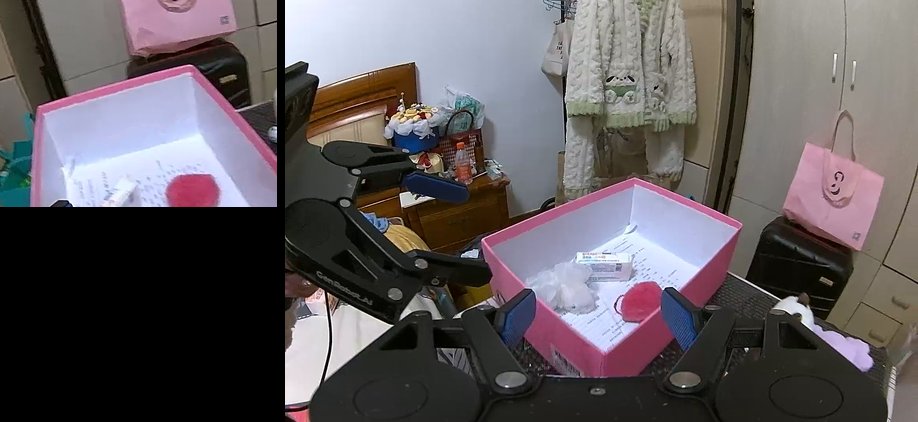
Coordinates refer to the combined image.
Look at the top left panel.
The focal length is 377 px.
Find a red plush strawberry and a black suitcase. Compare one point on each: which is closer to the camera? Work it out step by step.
Red plush strawberry: pixel (192, 200), depth ≈ 38.5 cm
Black suitcase: pixel (229, 74), depth ≈ 108.7 cm
Compare the depths: 38.5 < 108.7
Answer: red plush strawberry
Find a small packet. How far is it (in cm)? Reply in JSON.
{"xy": [113, 205], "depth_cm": 37.6}
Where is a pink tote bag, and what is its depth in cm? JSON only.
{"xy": [176, 6], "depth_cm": 106.2}
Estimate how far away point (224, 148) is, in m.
0.434
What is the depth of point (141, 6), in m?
1.052
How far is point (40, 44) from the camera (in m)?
1.202
